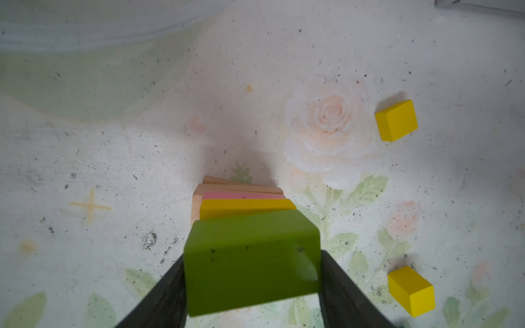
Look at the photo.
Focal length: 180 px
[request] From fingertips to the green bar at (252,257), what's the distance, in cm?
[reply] 1.4
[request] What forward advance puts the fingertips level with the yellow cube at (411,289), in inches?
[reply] 2.3
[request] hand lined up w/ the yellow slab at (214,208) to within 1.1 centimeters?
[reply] no
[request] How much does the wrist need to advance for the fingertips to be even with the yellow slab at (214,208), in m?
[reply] 0.026
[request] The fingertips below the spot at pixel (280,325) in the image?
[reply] no
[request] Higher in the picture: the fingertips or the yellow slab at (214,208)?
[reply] the yellow slab at (214,208)
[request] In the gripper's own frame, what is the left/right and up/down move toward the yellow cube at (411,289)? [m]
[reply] 0.176 to the right and 0.128 down
